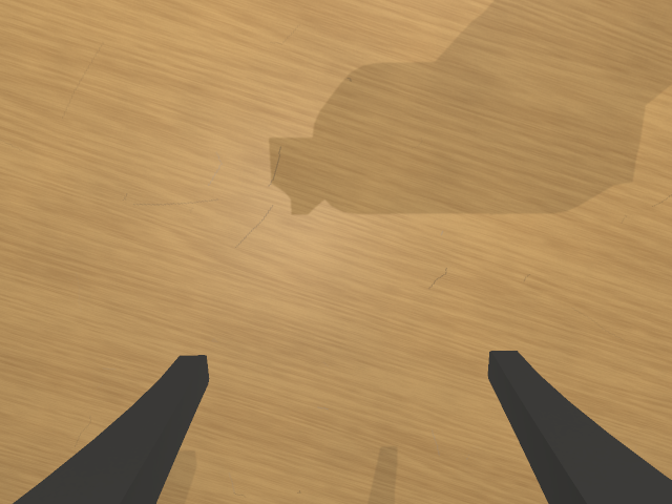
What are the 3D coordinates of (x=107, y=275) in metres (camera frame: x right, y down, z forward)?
(-0.116, 0.012, 0.252)

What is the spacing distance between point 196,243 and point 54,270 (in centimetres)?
7.7

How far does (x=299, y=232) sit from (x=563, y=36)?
143mm

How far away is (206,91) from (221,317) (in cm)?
11.1

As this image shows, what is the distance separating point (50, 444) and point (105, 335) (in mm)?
82

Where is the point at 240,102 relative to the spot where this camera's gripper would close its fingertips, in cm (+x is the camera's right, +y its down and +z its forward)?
(-4.6, -9.9, 8.6)

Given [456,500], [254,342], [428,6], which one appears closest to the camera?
[428,6]

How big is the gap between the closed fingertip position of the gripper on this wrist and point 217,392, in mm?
154

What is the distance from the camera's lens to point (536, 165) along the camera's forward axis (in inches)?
8.84

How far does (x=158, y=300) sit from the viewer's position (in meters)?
0.255

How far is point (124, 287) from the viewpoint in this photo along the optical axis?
253 millimetres

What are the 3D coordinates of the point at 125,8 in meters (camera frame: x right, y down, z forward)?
(-0.091, -0.105, 0.215)

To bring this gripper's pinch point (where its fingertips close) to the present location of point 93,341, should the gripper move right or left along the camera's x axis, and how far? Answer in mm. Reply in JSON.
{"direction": "left", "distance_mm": 132}

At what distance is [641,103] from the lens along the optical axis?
215 mm

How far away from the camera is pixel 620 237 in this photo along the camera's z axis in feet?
0.762

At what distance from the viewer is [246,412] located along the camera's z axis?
0.890ft

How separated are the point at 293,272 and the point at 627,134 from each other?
0.164 m

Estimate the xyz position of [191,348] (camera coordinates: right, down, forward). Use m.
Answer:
(-0.076, 0.051, 0.262)

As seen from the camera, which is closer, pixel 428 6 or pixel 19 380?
pixel 428 6

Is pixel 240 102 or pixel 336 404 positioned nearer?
pixel 240 102

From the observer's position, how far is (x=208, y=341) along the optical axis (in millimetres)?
260

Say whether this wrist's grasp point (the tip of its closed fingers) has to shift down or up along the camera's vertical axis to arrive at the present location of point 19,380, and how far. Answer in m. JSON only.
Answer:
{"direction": "down", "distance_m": 0.039}

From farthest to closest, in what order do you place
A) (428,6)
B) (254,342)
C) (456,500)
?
(456,500) > (254,342) > (428,6)

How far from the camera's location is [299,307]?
25.1 centimetres

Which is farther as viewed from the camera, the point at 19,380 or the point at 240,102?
the point at 19,380

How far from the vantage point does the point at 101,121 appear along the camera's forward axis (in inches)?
9.02

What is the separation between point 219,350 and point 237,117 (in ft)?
0.392
